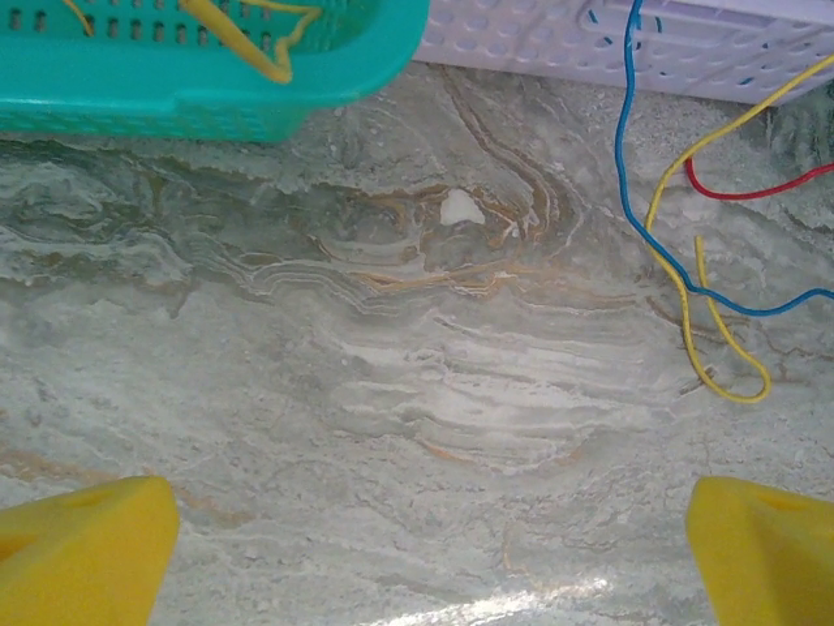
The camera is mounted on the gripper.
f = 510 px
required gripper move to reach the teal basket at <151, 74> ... Left: 6cm, up: 7cm, forward: 6cm
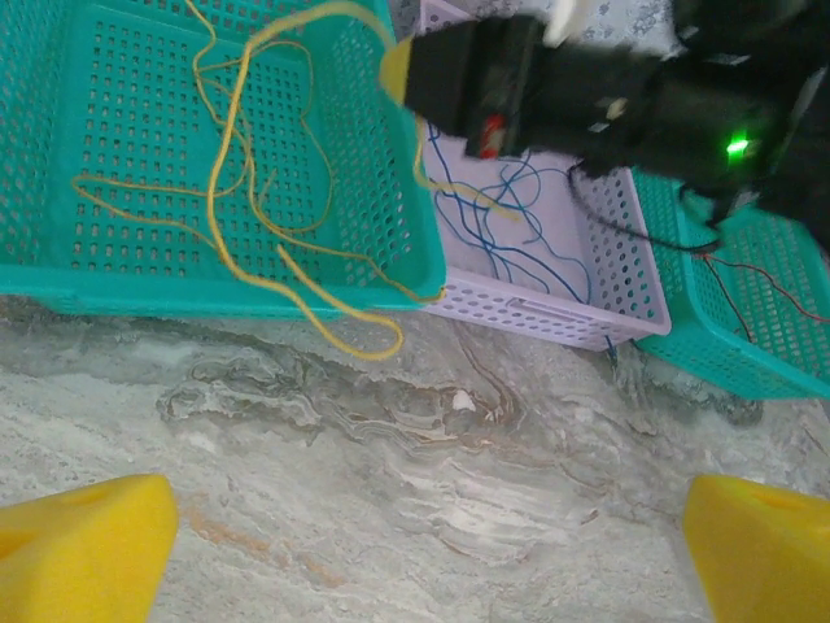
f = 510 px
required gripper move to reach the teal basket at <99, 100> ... Left: 25cm, up: 5cm, forward: 34cm
